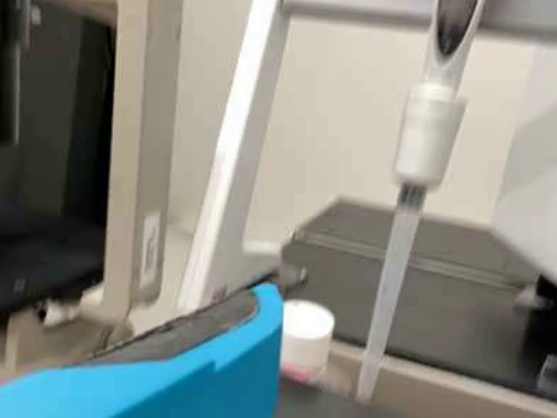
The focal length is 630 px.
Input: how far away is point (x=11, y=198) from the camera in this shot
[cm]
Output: 113.8 centimeters
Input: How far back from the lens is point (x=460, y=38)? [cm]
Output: 38.6 centimeters
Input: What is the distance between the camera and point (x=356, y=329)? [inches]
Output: 19.5 inches
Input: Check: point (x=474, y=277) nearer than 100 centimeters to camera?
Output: yes
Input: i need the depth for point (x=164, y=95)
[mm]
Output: 427 millimeters
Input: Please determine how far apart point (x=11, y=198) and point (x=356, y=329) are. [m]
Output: 0.845 meters
